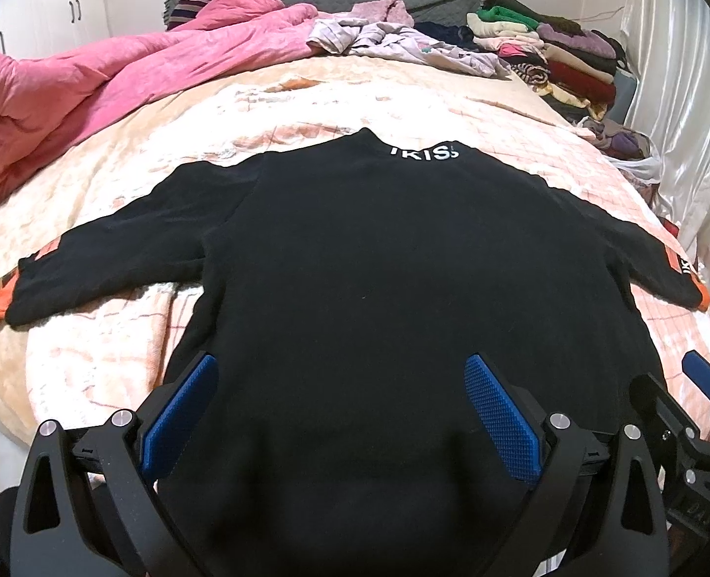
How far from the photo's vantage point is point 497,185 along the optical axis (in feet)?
1.006

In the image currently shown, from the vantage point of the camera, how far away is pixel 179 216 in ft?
0.783

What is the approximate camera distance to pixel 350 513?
12.8 centimetres

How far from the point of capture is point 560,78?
1.094m

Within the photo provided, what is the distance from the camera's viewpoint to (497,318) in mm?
207

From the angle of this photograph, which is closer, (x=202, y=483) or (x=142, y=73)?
(x=202, y=483)

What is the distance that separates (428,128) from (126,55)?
88.4cm

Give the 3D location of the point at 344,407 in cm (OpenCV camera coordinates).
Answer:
(-0.5, 6.7, 16.2)

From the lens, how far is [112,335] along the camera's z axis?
17.7 centimetres

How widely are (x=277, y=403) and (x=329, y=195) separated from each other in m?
0.182

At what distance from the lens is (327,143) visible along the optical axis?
323 mm

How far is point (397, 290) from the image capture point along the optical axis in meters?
0.212

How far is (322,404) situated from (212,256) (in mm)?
127

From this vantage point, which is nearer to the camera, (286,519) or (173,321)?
(286,519)

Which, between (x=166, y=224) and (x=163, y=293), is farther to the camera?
(x=166, y=224)

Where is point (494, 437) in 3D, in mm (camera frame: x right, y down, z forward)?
(47, 51, 86)

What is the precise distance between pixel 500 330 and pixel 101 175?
545 mm

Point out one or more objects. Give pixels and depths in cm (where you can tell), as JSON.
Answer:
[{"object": "black long-sleeved sweater", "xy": [365, 265], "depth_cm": 21.9}, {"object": "crumpled pink quilt", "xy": [70, 108]}]
